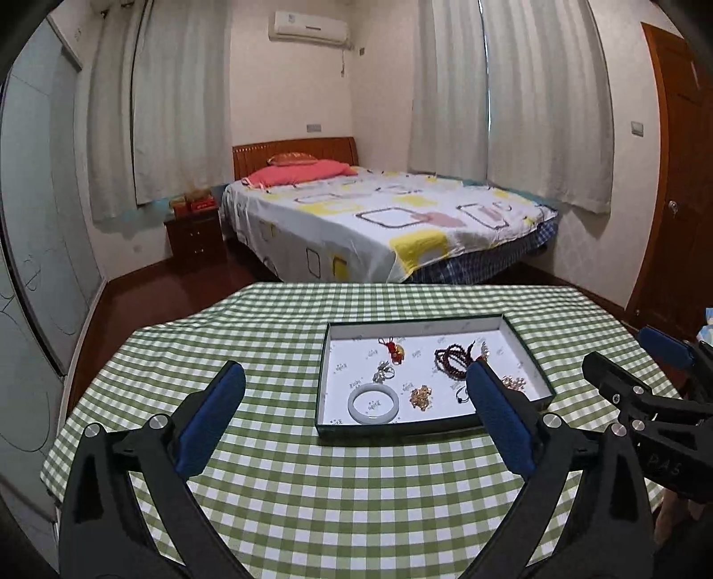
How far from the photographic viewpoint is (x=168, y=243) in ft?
6.675

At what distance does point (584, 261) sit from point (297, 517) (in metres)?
1.971

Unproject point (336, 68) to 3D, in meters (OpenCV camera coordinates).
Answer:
(-0.223, -2.432, 2.329)

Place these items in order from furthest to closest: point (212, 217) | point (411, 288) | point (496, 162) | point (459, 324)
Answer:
point (212, 217) → point (496, 162) → point (411, 288) → point (459, 324)

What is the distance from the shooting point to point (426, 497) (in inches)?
8.97

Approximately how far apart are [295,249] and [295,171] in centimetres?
123.9

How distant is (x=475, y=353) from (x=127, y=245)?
265.4 cm

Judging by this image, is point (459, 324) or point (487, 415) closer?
point (487, 415)

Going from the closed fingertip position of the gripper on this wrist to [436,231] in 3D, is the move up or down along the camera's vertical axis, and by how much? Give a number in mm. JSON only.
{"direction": "up", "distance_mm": 207}

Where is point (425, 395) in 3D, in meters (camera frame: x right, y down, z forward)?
(0.097, 0.152, 0.358)

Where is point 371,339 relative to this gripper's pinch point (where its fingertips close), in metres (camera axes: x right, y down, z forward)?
(0.027, 0.057, 0.350)

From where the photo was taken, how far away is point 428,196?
1336mm

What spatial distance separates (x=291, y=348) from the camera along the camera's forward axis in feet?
1.527

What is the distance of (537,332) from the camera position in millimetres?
461

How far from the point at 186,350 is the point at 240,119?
2.447m

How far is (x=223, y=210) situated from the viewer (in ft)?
7.202

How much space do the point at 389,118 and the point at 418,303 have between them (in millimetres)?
2408

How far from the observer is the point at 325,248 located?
93.6 cm

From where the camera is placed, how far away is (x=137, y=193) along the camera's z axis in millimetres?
1600

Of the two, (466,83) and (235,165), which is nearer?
(466,83)

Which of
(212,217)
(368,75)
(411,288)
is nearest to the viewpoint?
(411,288)

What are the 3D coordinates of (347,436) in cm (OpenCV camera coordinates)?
(-1.2, 18.3, 30.3)

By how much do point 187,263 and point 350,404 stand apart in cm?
211.1

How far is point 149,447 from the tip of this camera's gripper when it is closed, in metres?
0.099

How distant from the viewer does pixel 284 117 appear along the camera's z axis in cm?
228.8

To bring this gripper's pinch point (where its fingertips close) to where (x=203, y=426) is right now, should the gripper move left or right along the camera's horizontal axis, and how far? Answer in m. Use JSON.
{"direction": "left", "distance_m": 0.052}

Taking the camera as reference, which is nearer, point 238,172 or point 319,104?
point 238,172
